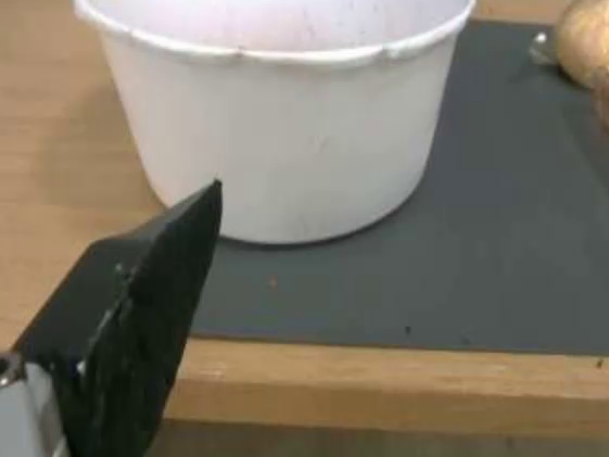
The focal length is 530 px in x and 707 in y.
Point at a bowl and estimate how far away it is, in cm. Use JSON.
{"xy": [273, 74], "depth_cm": 24.1}
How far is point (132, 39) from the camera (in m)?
0.249
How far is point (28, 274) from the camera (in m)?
0.279
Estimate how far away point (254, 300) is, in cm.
27.8
